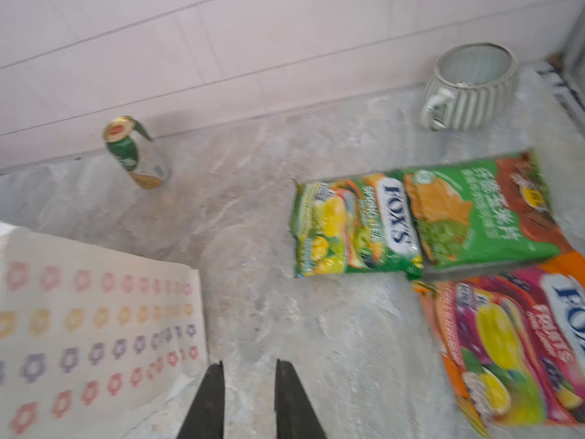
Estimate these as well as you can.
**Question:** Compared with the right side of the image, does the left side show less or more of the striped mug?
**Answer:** less

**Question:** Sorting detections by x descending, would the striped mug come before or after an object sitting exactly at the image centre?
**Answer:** before

